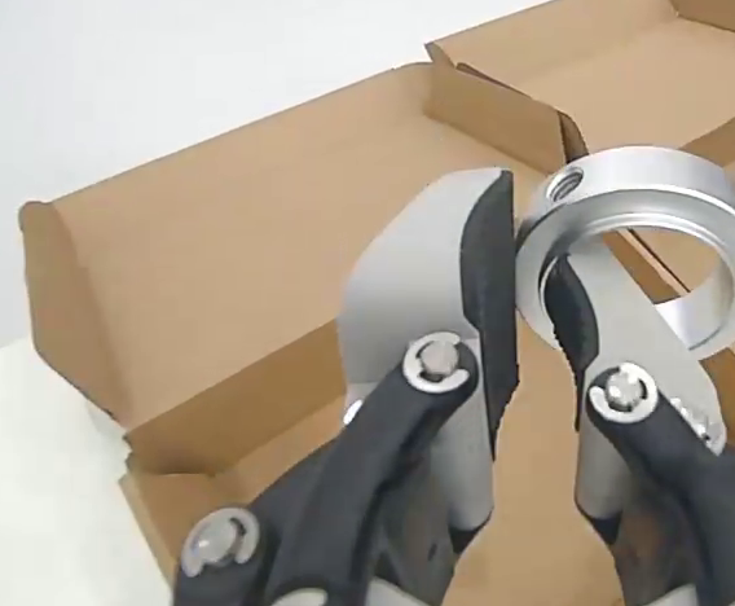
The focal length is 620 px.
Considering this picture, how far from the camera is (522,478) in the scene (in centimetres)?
39.2

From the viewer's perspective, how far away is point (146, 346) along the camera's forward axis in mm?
409

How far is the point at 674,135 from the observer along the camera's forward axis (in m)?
0.437

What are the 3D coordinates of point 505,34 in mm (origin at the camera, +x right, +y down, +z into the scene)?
(130, -264, 576)

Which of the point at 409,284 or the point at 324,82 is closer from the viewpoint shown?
the point at 409,284

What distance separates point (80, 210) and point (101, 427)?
191mm

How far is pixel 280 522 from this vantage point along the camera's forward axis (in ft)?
0.275

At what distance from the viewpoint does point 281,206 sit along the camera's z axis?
19.51 inches

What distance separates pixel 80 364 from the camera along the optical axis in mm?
376

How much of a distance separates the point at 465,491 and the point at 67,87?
1.665 meters

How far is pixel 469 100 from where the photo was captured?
1.661 feet

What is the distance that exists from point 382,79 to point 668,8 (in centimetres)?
34.6

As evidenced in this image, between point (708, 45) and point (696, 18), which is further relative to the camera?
point (696, 18)

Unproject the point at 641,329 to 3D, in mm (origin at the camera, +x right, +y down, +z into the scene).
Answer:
(44, 5, 94)

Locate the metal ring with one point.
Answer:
(628,172)

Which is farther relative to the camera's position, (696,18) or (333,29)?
(333,29)

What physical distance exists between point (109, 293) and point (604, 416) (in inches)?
17.34

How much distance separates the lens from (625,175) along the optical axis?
3.99 inches
